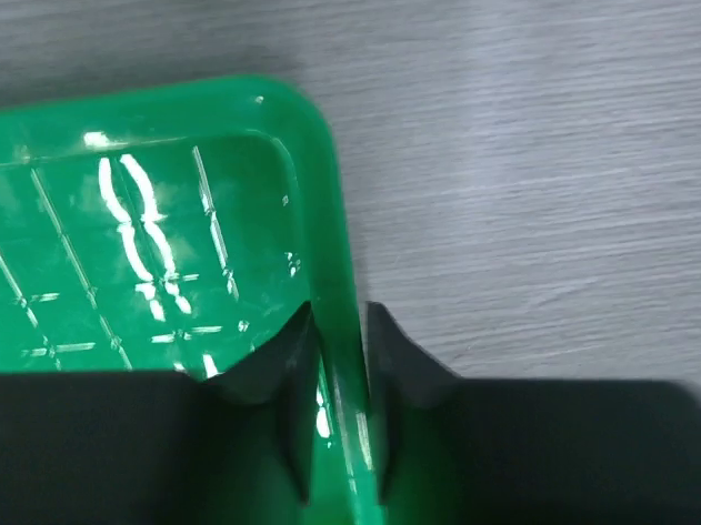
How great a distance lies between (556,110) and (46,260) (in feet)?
0.641

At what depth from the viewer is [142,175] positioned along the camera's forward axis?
0.490ft

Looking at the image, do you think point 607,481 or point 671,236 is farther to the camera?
point 671,236

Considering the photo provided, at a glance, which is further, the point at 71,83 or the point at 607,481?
the point at 71,83

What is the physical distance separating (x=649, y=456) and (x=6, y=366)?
229 mm

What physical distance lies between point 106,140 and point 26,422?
0.127 metres

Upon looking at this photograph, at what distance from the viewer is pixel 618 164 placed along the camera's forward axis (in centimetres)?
16.4

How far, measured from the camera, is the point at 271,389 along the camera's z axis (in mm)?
73

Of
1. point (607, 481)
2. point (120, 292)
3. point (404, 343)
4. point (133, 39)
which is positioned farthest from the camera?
point (120, 292)

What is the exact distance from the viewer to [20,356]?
0.182 m

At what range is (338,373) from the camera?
0.139 meters

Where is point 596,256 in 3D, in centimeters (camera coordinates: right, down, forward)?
(10.4, -0.2, 18.2)

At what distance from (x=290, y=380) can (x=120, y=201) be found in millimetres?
109

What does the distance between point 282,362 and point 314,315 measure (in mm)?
39

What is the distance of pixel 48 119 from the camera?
0.129 m

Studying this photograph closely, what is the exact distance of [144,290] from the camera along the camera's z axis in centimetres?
17.0

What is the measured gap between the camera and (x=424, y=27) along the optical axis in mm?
139

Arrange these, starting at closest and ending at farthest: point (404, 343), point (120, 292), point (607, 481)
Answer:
1. point (607, 481)
2. point (404, 343)
3. point (120, 292)

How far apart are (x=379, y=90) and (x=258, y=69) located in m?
0.041

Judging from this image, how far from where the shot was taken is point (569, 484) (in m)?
0.030

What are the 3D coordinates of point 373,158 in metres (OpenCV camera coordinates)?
(0.008, -0.038, 0.158)

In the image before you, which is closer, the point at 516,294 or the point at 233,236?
the point at 233,236

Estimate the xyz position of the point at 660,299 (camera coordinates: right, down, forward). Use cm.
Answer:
(14.0, 1.7, 19.4)
